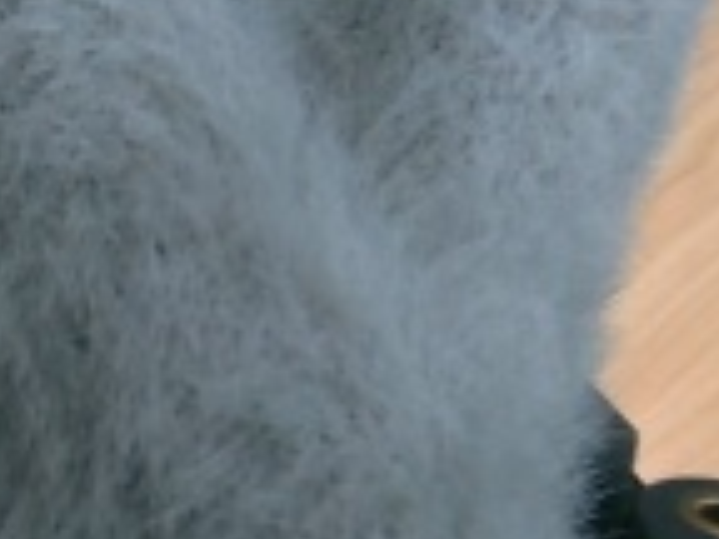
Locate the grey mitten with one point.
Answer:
(227, 346)

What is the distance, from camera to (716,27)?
495 mm

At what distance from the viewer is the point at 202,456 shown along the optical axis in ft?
0.212

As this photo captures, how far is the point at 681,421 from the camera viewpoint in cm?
37.8

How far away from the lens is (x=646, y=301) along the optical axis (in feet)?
1.301

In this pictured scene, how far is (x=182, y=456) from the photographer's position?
65 millimetres
